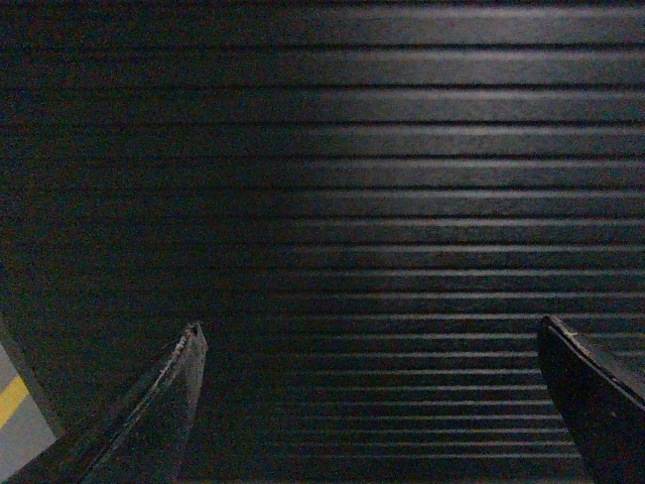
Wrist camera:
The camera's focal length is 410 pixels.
> Check which of the spot at pixel (23, 94) and the spot at pixel (444, 445) is farther from the camera.
a) the spot at pixel (444, 445)
b) the spot at pixel (23, 94)
a
> Of the two, the spot at pixel (354, 129) and the spot at pixel (143, 418), which one is farther back?
a) the spot at pixel (143, 418)
b) the spot at pixel (354, 129)
b
> Find the distance between the spot at pixel (273, 40) and the camera.
a) 23.2 cm
b) 12.6 cm
c) 79.0 cm
d) 42.8 cm
a
> Estimate how far from the lens the spot at pixel (314, 59) is.
a) 46.3 cm
b) 23.8 cm
b
> What's the distance from my viewpoint to the spot at pixel (347, 166)?
a) 15.5 cm
b) 8.8 cm
c) 27.2 cm
c
